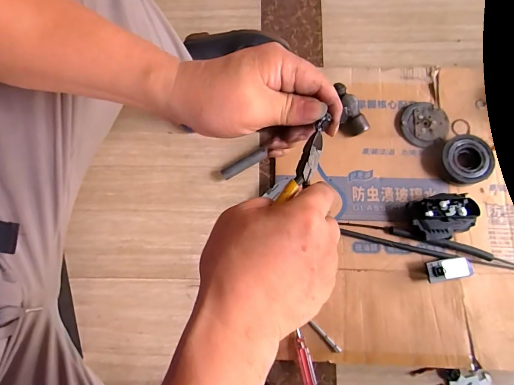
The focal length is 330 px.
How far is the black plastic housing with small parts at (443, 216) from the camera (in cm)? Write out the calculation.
Opposite edges: (411, 225), (478, 206)
Physical span ≈ 14.0 cm
Apparent span = √((478 - 411)² + (225 - 206)²) = 70 px
Depth = focal length · physical span / apparent span = 330 · 14.0 / 70 = 66.0 cm
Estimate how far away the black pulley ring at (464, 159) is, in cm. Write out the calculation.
Opposite edges: (440, 160), (494, 160)
Physical span ≈ 11.5 cm
Apparent span = 494 - 440 = 54 px
Depth = focal length · physical span / apparent span = 330 · 11.5 / 54 = 70.3 cm
